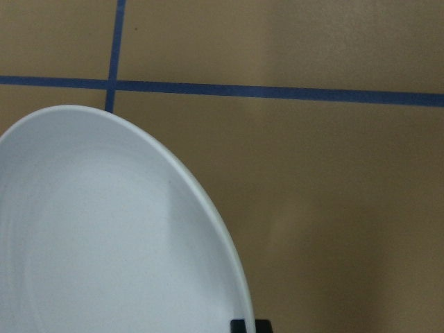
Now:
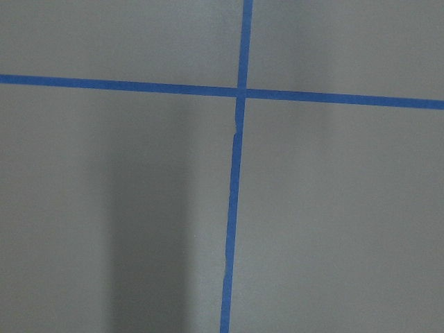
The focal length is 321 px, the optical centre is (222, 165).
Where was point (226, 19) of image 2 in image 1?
out of view
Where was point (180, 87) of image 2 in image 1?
out of view
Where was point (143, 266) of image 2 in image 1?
out of view
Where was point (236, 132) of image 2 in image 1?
out of view
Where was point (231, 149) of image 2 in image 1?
out of view
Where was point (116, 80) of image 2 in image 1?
[404, 93]
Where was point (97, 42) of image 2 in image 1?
[378, 42]
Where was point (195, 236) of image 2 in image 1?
out of view
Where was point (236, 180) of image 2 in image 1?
out of view
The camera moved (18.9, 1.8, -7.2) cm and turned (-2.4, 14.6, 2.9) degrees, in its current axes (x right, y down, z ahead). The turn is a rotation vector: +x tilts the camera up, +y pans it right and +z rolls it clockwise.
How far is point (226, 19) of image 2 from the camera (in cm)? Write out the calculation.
Match in image 1: out of view, so can't triangulate
Estimated depth ≈ 34.8 cm
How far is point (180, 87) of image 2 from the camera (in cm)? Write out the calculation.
Match in image 1: out of view, so can't triangulate
Estimated depth ≈ 35.1 cm
